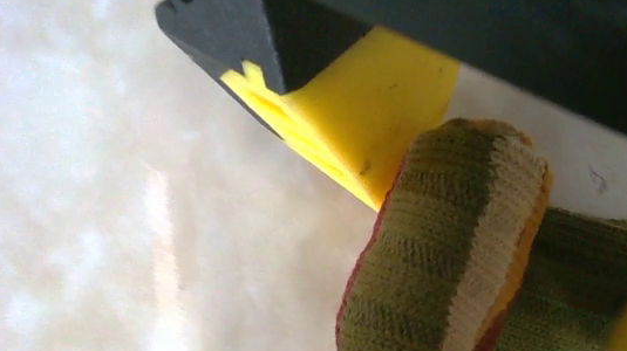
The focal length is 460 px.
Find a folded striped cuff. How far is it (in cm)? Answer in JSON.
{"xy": [443, 267], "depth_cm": 7.1}
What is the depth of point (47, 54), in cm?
12.2
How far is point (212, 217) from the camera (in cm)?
11.5
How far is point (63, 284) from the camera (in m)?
0.111
